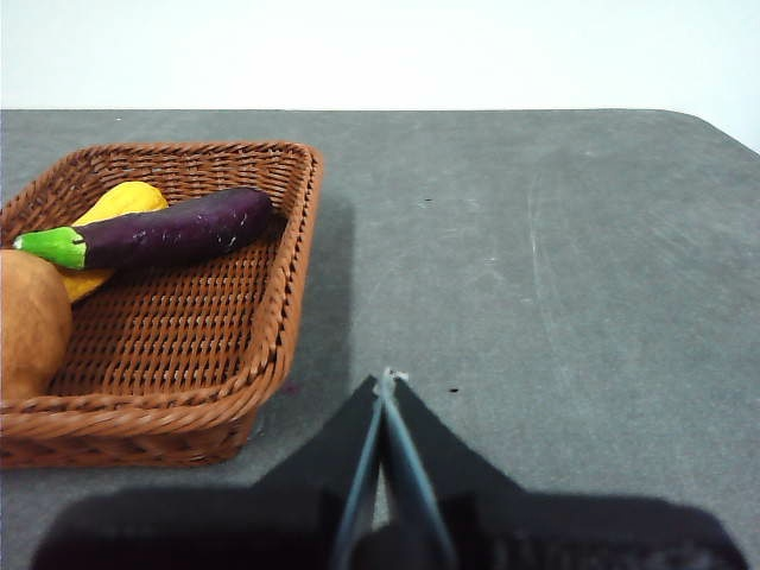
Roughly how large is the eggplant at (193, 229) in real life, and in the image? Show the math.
Physical span ≈ 14.7 cm
Opposite edges: (51, 261), (271, 212)
Span in the image = √((271 - 51)² + (261 - 212)²) = 225 px
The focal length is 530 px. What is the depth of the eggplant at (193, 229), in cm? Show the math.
Distance = focal length × physical span / span in the image = 530 × 14.7 / 225 = 34.6 cm
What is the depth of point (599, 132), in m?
0.64
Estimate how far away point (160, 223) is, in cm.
31.8
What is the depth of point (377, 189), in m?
0.50
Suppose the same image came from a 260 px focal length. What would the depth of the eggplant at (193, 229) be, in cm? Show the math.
Distance = focal length × physical span / span in the image = 260 × 14.7 / 225 = 17.0 cm
